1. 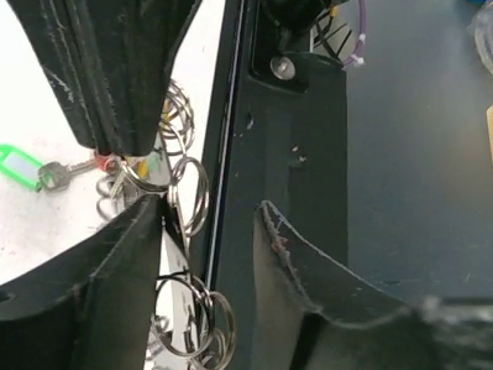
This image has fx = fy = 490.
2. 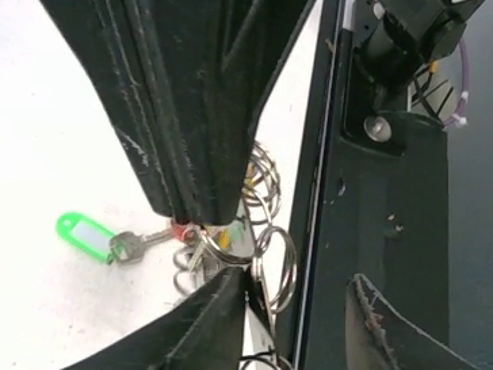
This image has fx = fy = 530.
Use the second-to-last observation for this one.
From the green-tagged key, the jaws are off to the right as seen in the photo.
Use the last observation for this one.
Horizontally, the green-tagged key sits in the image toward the left.
